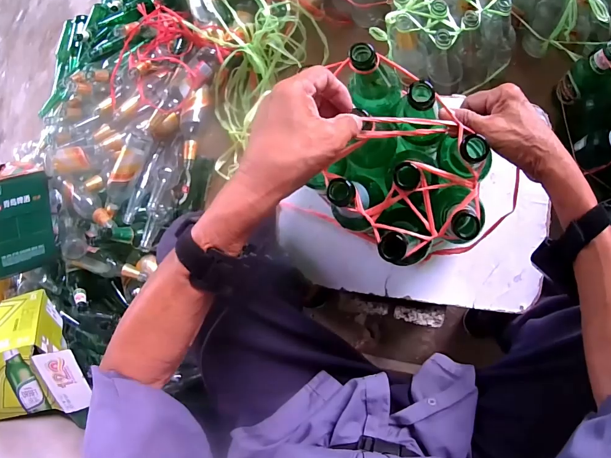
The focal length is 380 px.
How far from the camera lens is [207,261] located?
284 millimetres

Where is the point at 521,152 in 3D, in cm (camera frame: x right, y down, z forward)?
(19.8, -7.1, 30.2)

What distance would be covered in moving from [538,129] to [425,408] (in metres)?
0.33

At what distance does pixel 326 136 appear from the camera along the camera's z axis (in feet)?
0.91

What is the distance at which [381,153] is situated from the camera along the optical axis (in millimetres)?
458

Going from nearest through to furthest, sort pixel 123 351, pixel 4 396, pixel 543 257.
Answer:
pixel 123 351 → pixel 543 257 → pixel 4 396

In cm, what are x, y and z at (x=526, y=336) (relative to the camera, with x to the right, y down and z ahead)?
(28.2, 12.9, 40.5)

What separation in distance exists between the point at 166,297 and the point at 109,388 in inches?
3.76

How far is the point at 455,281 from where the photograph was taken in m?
0.56

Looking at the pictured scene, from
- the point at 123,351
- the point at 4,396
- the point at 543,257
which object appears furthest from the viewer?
the point at 4,396

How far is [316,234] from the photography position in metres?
0.63

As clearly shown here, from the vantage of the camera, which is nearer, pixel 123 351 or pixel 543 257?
pixel 123 351

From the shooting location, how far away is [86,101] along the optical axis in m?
0.92

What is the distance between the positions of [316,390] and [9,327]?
2.579ft

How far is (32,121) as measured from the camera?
1231 mm

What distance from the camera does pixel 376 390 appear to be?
1.381ft

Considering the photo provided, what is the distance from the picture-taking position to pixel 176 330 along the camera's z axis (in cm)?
29.2

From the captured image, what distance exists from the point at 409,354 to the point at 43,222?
98.2 cm

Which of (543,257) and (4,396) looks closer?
(543,257)

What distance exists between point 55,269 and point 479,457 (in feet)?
4.15

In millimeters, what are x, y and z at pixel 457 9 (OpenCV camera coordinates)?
(280, -392, 556)

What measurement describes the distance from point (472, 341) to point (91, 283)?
96.0cm
